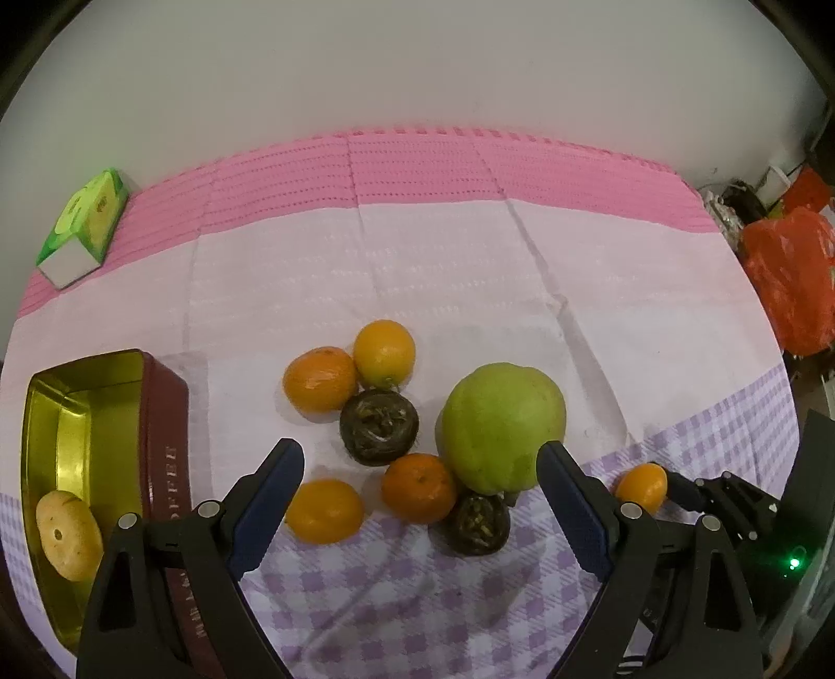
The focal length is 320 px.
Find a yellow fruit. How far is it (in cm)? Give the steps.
Position in the image: (384, 345)
Edges: (384, 319), (384, 388)
Apparent size = 388 - 319 = 69 px
Real size ≈ 3.8 cm
Distance = focal length · real size / apparent size = 320 · 3.8 / 69 = 17.6 cm
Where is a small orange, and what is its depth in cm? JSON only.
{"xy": [418, 489], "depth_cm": 14.4}
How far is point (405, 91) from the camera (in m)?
0.278
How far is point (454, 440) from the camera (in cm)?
14.8
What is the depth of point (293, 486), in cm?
9.7
